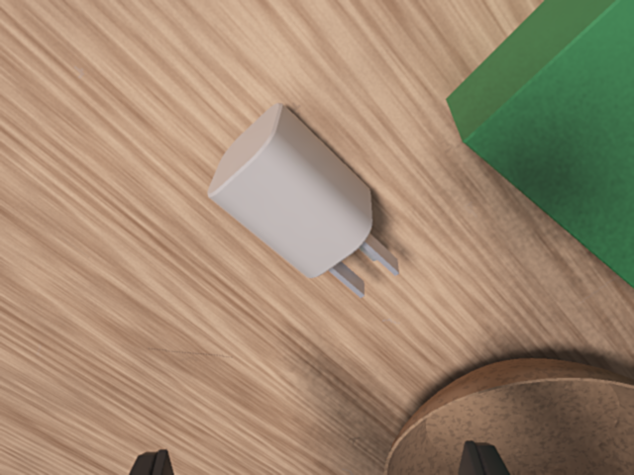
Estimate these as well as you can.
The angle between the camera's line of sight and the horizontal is 54 degrees.
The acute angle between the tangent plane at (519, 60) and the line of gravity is 0 degrees.
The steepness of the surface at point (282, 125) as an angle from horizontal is 90 degrees.
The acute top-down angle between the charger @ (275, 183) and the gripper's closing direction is 47 degrees.
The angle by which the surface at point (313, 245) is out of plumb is 90 degrees.
